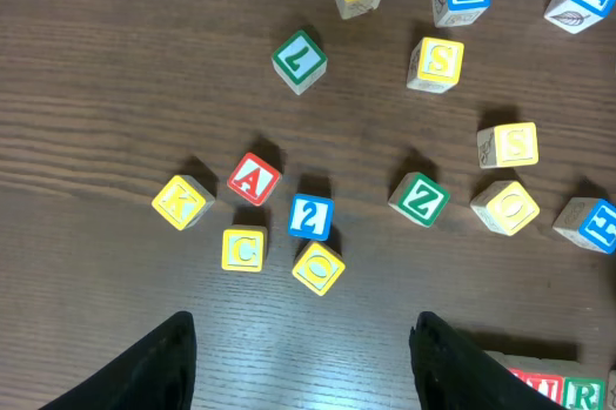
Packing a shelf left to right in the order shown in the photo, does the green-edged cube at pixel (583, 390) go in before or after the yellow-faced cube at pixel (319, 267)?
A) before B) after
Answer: B)
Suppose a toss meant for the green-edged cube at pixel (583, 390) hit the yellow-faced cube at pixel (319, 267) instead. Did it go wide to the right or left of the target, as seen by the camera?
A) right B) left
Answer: B)
